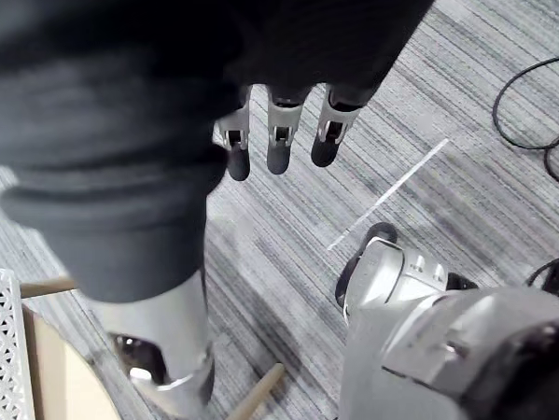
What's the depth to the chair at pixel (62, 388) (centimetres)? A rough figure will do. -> 28 centimetres.
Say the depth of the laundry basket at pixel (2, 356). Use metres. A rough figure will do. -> 0.25 metres.
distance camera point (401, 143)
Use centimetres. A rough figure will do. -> 55 centimetres.
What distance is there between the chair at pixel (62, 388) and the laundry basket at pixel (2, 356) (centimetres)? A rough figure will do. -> 7 centimetres.
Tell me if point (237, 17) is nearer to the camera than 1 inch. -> No.
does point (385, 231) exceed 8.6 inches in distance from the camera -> Yes.
